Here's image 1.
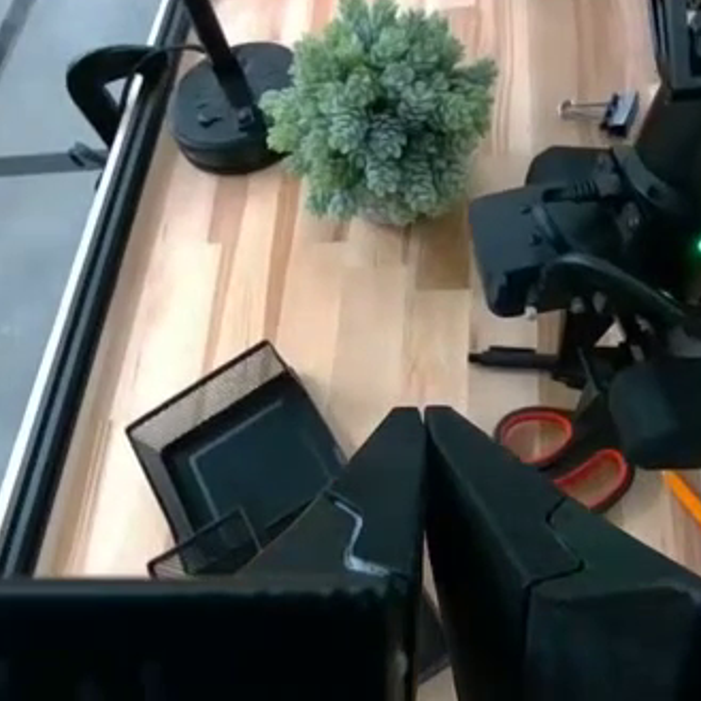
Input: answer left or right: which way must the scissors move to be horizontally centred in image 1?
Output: left
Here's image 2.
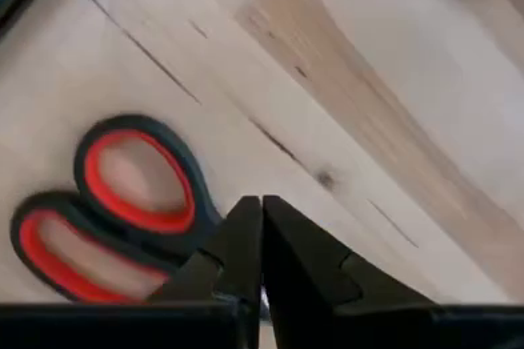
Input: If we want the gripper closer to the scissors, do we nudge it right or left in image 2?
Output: left
